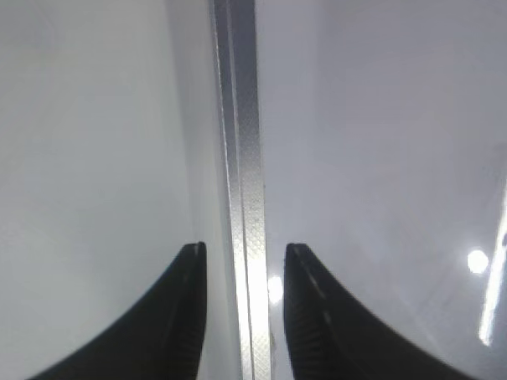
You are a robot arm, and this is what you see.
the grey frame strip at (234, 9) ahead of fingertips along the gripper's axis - 6cm
